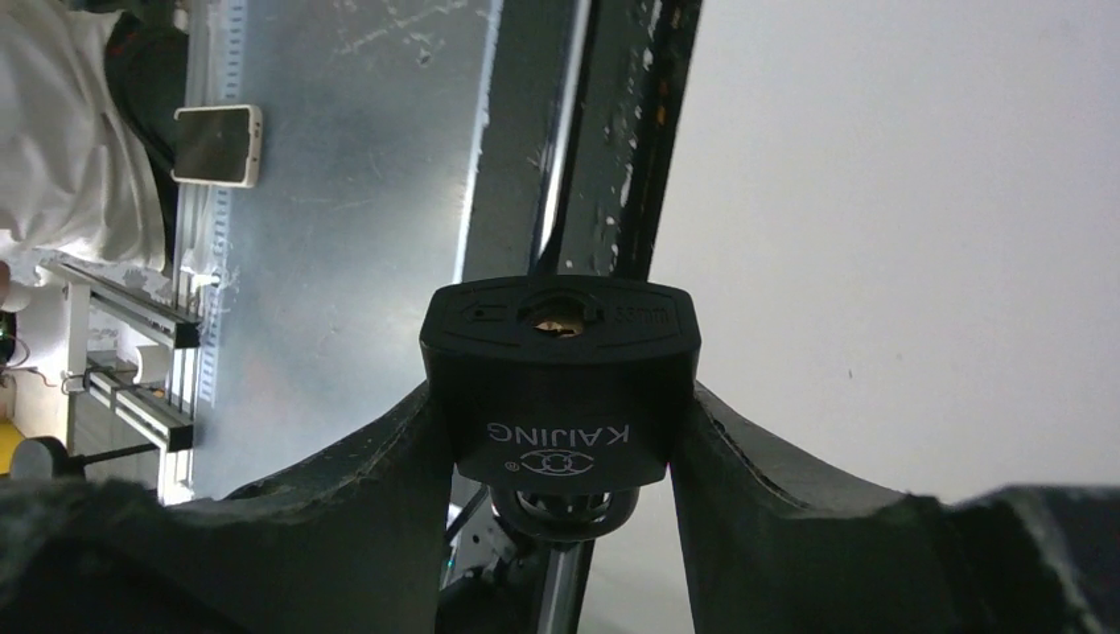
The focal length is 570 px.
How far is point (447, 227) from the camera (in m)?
0.417
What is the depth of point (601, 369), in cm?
10.8
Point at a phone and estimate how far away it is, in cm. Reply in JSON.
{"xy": [219, 128], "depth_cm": 57.8}
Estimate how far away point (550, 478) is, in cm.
12.7
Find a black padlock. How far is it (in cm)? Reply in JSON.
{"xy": [561, 353], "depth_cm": 10.8}
